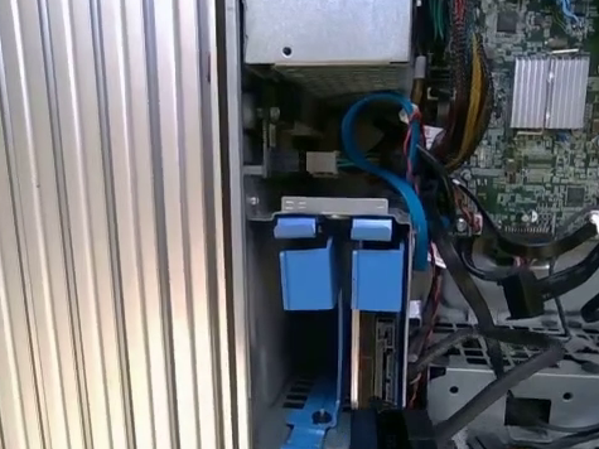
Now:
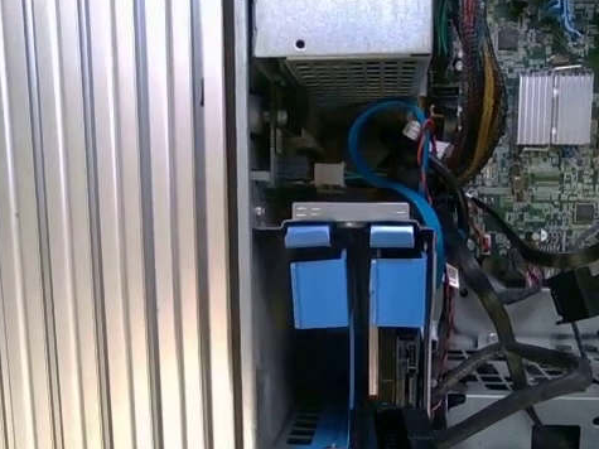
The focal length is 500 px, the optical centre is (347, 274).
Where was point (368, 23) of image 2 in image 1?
[351, 31]
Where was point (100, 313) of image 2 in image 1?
[117, 280]
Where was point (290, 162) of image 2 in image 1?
[282, 155]
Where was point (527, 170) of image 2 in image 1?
[521, 153]
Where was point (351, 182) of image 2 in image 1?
[344, 168]
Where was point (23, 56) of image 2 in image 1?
[38, 33]
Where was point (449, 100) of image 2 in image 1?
[445, 83]
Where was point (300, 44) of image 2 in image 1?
[287, 51]
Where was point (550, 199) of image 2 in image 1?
[542, 182]
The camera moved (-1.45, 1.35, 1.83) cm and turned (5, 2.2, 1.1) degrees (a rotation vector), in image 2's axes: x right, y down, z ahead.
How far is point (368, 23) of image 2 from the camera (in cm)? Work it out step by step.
Match in image 1: (351, 31)
Lens distortion: small
With the camera's turn undone = (351, 31) rotated by (-5, -2.2, -1.1) degrees = (328, 83)
Shift in y = 83 - 23 = 60 px
Pixels from centre = 83 - 274 = -191 px
Depth = (focal length * move down - pixels from centre * move ahead) / shift = (500 * 1.35 - (-191) * 1.83) / 60 = (675 - (-349.53)) / 60 = 1024.53 / 60 = 17.1 cm
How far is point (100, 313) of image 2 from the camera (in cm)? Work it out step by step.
Match in image 1: (117, 280)
Lens distortion: small
With the camera's turn undone = (117, 280) rotated by (-5, -2.2, -1.1) degrees = (93, 329)
Shift in y = 329 - 313 = 16 px
Pixels from centre = 329 - 274 = 55 px
Depth = (focal length * move down - pixels from centre * move ahead) / shift = (500 * 1.35 - 55 * 1.83) / 16 = (675 - 100.65) / 16 = 574.35 / 16 = 35.9 cm
